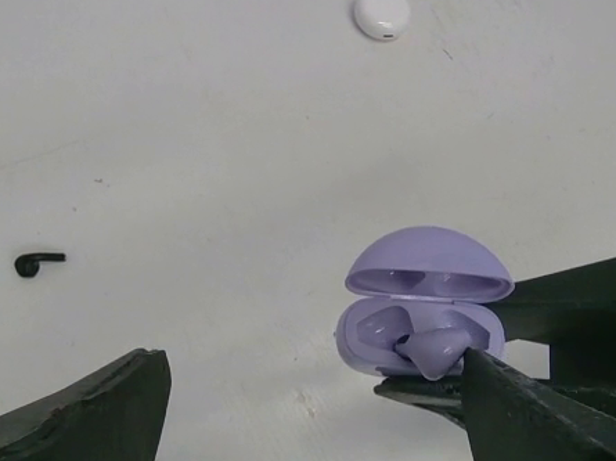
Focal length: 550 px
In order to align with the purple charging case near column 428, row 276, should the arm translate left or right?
Compared with the jaws, the purple charging case near column 428, row 276 is off to the right.

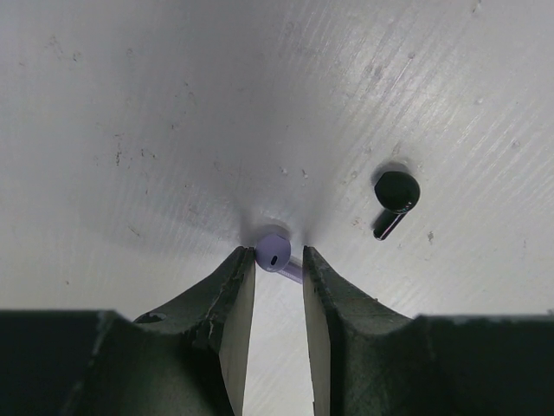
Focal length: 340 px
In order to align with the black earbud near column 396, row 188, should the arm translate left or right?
Compared with the jaws, the black earbud near column 396, row 188 is off to the right.

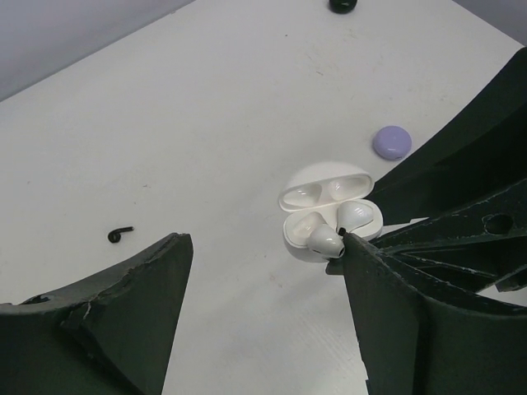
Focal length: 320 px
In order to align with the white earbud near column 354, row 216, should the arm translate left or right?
Compared with the jaws, the white earbud near column 354, row 216 is off to the right.

